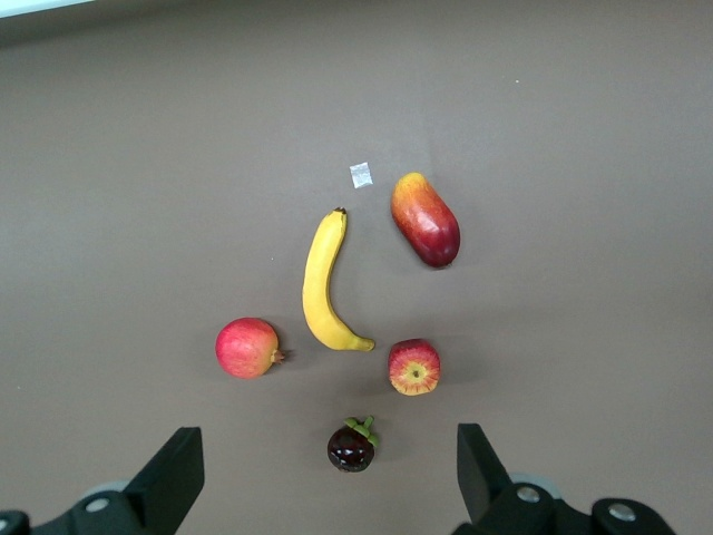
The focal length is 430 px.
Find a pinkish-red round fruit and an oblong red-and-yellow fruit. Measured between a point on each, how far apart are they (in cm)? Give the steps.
Pinkish-red round fruit: at (246, 344), depth: about 52.9 cm
Oblong red-and-yellow fruit: at (425, 217), depth: about 50.9 cm
Offset in the image plane: about 26.4 cm
Depth offset = 52.9 - 50.9 = 2.0 cm
Straight-line distance = sqrt(offset in the image plane^2 + depth offset^2) = sqrt(26.4^2 + 2.0^2) = 26.5 cm
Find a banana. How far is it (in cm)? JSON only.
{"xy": [325, 323], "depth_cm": 55.3}
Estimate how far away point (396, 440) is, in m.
0.593
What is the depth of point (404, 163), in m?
0.558
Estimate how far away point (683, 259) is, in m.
0.544
